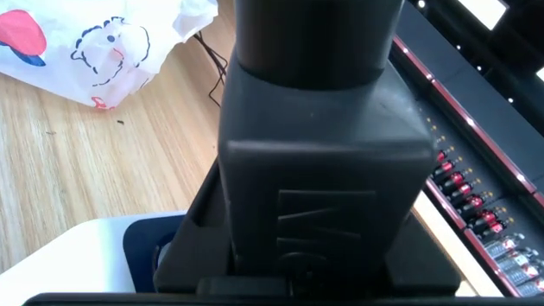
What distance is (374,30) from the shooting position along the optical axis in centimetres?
4.7

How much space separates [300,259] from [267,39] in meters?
0.05

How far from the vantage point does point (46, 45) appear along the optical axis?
0.536ft

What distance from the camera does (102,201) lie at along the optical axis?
0.18 metres

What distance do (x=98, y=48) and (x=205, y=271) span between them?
0.20 meters

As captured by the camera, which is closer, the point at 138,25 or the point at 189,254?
the point at 189,254

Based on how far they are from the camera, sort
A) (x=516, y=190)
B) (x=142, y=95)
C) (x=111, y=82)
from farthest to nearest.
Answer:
1. (x=516, y=190)
2. (x=142, y=95)
3. (x=111, y=82)

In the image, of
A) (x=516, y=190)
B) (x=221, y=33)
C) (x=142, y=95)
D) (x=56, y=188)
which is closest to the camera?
(x=56, y=188)

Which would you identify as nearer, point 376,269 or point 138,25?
point 376,269

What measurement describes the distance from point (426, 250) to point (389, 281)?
0.01m

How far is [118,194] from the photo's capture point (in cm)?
19.7

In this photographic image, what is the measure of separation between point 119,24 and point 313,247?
8.84 inches

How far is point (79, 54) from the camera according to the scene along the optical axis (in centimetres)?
18.3

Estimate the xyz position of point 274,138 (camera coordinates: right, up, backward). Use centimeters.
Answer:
(0.0, 0.2, -4.6)

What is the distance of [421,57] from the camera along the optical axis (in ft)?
6.12

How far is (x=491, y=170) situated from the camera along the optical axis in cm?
166.4

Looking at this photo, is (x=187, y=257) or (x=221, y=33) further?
(x=221, y=33)

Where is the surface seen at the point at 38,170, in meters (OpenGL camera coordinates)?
(-0.134, -0.010, -0.159)

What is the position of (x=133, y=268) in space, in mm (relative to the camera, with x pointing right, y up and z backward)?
(-52, -44, -105)

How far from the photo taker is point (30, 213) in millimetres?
142

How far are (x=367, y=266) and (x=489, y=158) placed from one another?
1.99m

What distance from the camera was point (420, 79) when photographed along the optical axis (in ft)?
6.03

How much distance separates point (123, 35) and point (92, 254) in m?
0.18
